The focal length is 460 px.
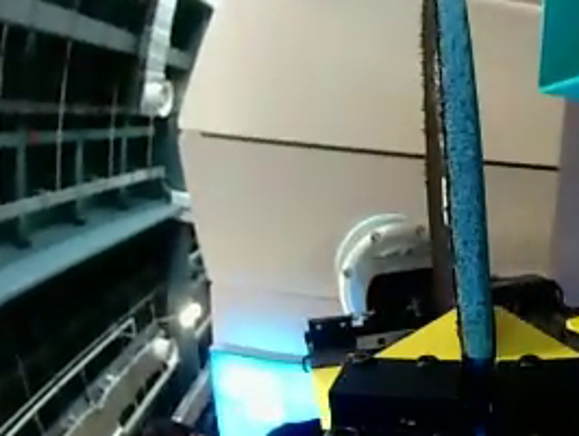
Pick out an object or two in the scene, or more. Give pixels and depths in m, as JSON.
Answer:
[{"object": "insole", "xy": [456, 151], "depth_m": 0.085}]

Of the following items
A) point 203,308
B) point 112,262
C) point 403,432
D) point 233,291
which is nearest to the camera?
point 403,432

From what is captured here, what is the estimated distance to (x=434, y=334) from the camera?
10.6 cm

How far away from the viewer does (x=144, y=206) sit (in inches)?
243.53

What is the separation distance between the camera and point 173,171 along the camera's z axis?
6.521 m

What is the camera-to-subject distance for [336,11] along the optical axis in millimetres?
1682

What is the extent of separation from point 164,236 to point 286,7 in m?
5.537

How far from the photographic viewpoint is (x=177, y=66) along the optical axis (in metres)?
5.990

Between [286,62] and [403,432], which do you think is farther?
[286,62]

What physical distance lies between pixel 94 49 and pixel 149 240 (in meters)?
2.745

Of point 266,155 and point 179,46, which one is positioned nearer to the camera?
point 266,155

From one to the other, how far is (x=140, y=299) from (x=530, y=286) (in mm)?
6525

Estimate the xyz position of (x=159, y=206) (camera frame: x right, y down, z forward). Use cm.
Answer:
(-183.8, -10.2, 626.2)

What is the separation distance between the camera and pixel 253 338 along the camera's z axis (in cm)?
214.5

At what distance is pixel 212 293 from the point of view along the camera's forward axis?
221.3 centimetres

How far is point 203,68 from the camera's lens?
67.57 inches

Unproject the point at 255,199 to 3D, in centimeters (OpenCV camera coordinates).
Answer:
(-13.3, -6.7, 179.2)

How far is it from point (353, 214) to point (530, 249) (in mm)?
712
